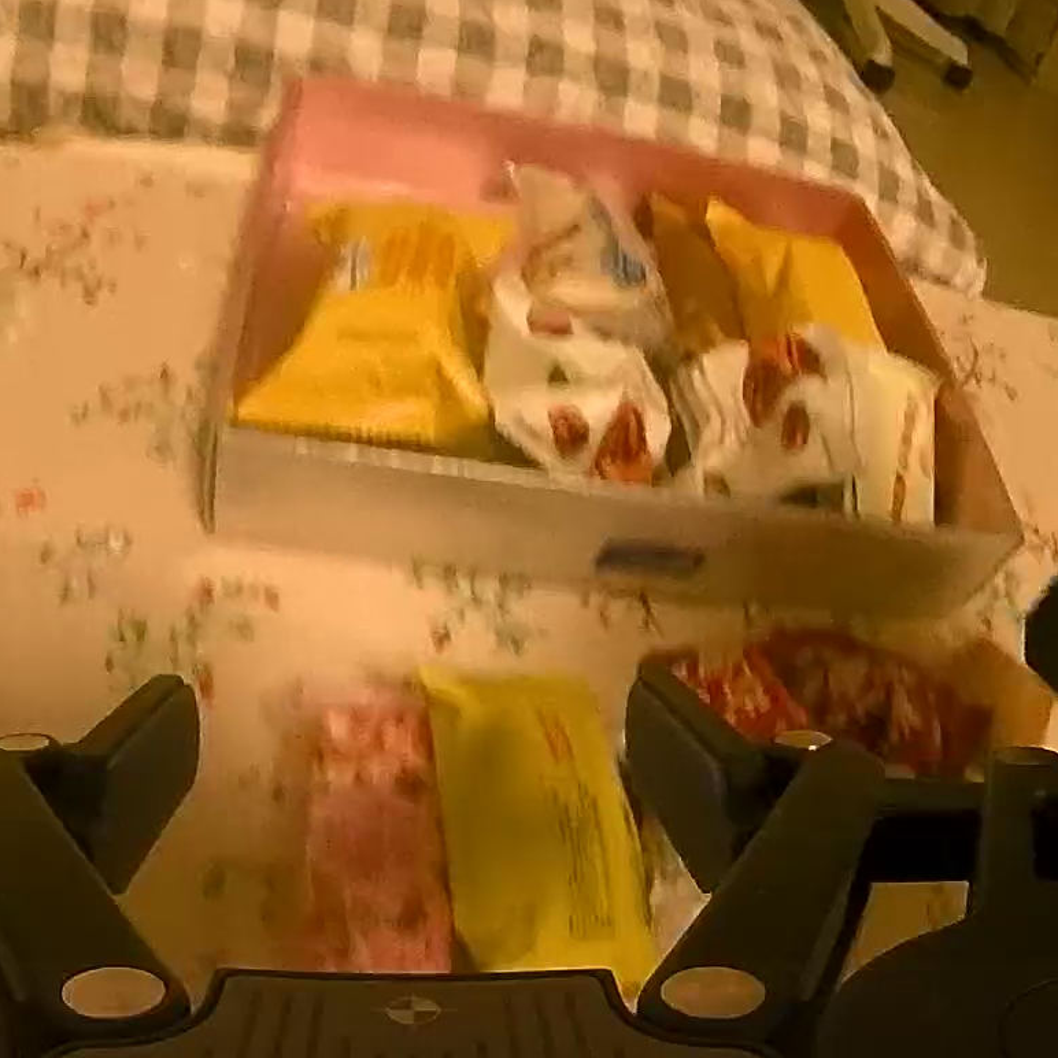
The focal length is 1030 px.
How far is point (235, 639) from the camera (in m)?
0.259
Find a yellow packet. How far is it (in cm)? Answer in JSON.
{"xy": [546, 818], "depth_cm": 20.2}
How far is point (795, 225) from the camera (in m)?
0.418
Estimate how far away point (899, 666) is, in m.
0.253
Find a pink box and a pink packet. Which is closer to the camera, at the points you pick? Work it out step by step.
Pink box: pixel (361, 140), depth ≈ 39.5 cm
Pink packet: pixel (374, 818), depth ≈ 21.1 cm
Compare the depths: 21.1 < 39.5
Answer: pink packet
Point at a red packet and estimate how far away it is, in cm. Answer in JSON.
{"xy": [813, 695], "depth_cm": 25.2}
